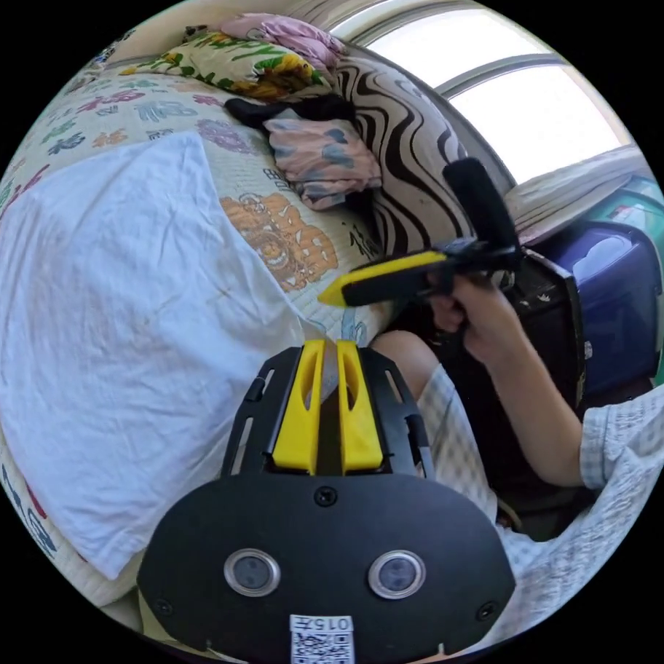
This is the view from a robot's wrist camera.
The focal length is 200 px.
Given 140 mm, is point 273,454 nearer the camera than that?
Yes.
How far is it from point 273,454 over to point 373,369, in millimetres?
That's roughly 59 mm.
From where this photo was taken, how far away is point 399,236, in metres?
It's 0.352 m away.
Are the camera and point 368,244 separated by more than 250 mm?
Yes.
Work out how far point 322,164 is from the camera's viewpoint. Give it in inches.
I'd estimate 12.0 in.
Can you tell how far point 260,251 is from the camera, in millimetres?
Estimated at 229 mm.
